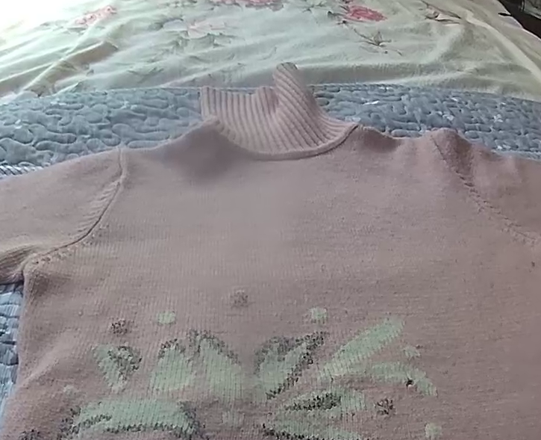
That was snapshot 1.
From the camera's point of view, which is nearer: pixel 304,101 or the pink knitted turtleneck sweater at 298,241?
The pink knitted turtleneck sweater at 298,241 is in front.

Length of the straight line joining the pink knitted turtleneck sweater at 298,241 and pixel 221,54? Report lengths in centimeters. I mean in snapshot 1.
About 41.8 cm.

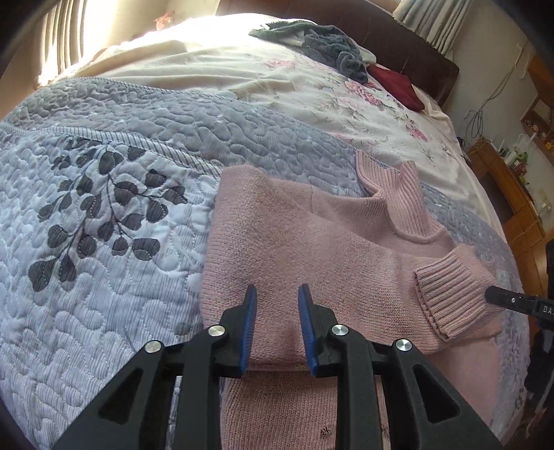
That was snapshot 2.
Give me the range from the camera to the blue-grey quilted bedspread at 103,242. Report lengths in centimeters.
Looks like 12.7 cm.

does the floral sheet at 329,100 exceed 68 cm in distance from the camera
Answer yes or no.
no

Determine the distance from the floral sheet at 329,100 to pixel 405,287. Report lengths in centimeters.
About 45.6 cm, straight-line.

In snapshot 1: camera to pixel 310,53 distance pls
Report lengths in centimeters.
Estimated at 70.6 cm.

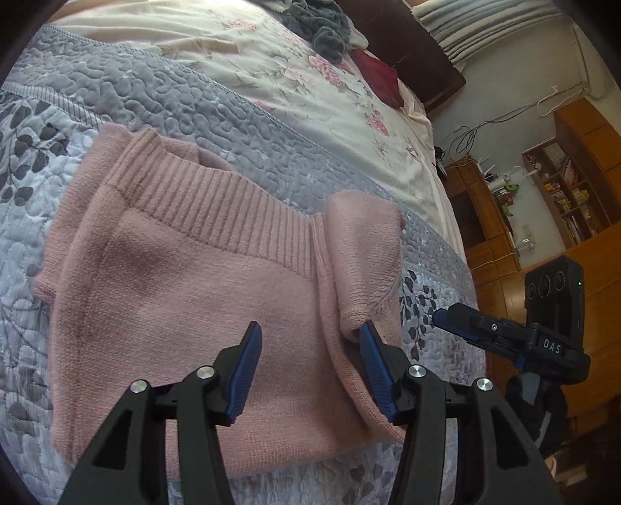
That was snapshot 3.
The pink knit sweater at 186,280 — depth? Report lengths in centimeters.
Estimated at 15.9 cm.

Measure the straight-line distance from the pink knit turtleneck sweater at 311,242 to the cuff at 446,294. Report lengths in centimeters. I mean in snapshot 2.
I get 15.9 cm.

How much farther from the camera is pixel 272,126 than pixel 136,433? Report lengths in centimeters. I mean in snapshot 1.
Pixel 272,126 is farther by 30.2 cm.

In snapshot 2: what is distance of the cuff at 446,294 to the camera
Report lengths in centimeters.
Depth: 16.4 cm.

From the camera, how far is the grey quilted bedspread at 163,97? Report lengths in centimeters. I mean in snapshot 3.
Maybe 18.7 cm.

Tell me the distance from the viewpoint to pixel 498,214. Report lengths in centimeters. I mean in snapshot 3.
Looks like 145.8 cm.

